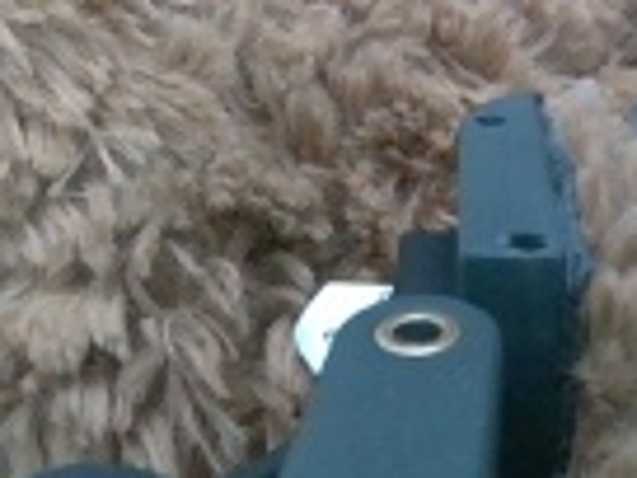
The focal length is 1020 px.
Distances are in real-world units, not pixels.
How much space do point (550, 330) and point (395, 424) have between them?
21mm

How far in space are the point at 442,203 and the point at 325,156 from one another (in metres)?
0.016

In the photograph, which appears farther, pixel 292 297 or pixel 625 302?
pixel 292 297

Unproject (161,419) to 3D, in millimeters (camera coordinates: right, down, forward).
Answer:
(-16, 19, 116)

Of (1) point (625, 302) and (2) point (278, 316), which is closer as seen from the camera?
(1) point (625, 302)

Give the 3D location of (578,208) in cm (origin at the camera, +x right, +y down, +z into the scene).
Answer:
(2.4, -0.3, 9.1)

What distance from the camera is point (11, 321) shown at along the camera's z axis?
0.371ft

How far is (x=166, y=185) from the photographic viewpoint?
132 mm

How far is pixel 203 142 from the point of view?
0.436ft

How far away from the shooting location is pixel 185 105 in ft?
0.438

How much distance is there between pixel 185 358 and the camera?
0.116 metres

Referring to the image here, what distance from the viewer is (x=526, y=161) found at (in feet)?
0.313

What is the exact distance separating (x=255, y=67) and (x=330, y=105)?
13 millimetres

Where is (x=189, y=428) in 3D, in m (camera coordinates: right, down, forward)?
(-0.013, 0.020, 0.116)

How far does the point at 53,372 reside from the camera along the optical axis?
113 millimetres

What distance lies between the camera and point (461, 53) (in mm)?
135

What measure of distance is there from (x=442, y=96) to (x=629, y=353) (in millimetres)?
54

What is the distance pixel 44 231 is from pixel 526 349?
2.72 inches

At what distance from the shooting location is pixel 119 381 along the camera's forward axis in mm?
115

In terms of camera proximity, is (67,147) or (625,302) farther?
(67,147)

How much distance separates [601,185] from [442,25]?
0.051 meters
